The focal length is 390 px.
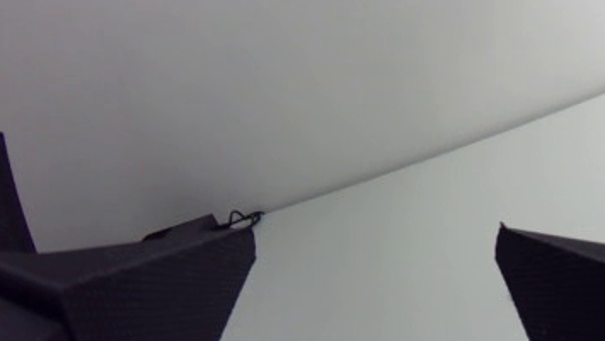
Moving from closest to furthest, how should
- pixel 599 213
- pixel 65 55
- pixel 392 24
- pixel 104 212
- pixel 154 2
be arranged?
pixel 599 213 < pixel 392 24 < pixel 154 2 < pixel 65 55 < pixel 104 212

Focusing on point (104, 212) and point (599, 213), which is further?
point (104, 212)

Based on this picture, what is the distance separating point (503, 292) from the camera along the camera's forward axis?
36.6 cm

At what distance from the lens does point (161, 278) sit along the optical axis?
71mm

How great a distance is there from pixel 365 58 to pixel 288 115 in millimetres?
200

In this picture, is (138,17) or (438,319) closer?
(438,319)

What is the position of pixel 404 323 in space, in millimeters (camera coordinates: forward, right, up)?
(407, 110, -176)

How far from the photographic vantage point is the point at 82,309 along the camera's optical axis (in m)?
0.05

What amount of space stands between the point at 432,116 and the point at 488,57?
17.1 centimetres

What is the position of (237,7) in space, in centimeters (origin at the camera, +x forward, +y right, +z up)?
(74.0, -14.3, 32.7)

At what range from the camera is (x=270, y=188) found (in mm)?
897

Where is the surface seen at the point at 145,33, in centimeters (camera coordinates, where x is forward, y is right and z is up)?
(80.1, -37.2, 30.0)

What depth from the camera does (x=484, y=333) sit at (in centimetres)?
33.2

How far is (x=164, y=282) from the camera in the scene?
0.07 m

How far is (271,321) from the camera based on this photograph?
524 mm

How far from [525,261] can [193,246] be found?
0.08m

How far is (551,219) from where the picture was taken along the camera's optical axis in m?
0.42

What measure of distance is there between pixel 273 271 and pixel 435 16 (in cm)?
56.1

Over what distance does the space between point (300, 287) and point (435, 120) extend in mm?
436

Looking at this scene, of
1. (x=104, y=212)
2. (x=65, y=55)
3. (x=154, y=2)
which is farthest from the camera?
(x=104, y=212)

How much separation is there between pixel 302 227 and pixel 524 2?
0.63 meters

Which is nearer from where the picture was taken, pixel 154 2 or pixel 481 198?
pixel 481 198

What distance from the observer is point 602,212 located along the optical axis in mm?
374
